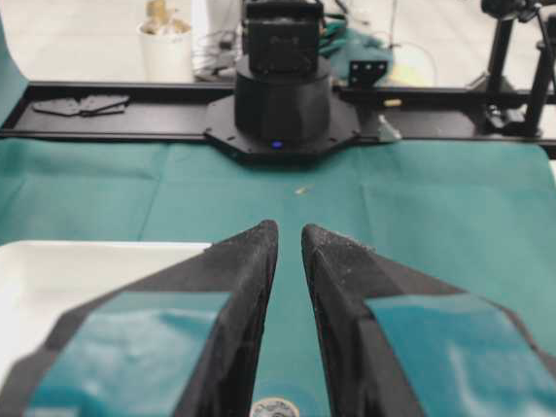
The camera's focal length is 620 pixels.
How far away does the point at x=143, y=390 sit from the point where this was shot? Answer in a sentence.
The point at x=143, y=390 has a depth from the camera of 7.7 centimeters.
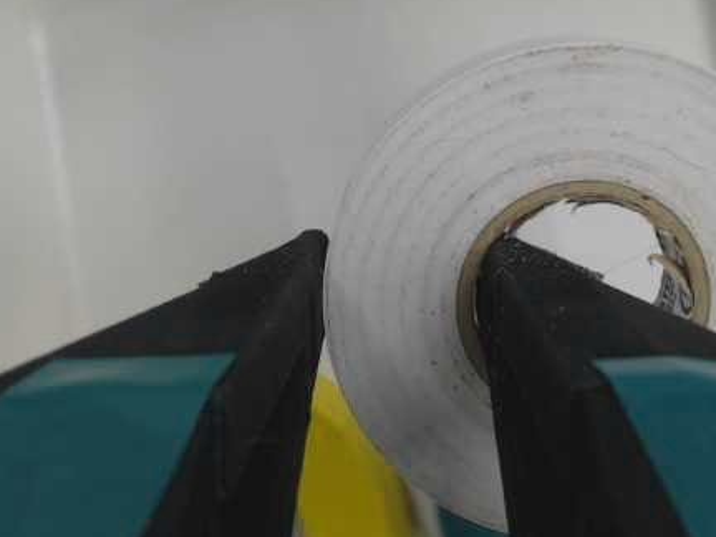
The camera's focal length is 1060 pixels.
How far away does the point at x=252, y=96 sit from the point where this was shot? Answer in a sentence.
The point at x=252, y=96 has a depth from the camera of 25.0 centimeters.
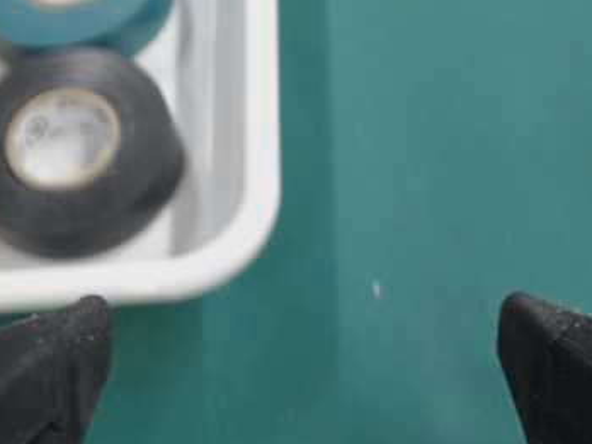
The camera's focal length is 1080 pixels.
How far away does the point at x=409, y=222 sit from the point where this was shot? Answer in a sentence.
The point at x=409, y=222 has a depth from the camera of 34.2 centimeters.
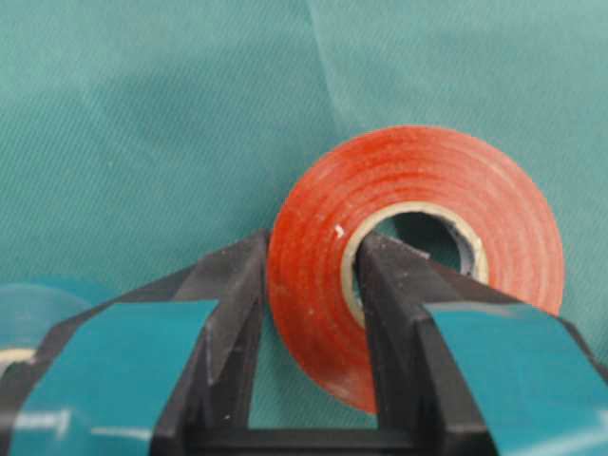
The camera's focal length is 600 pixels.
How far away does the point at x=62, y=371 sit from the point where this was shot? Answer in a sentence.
The point at x=62, y=371 has a depth from the camera of 7.6 centimeters.
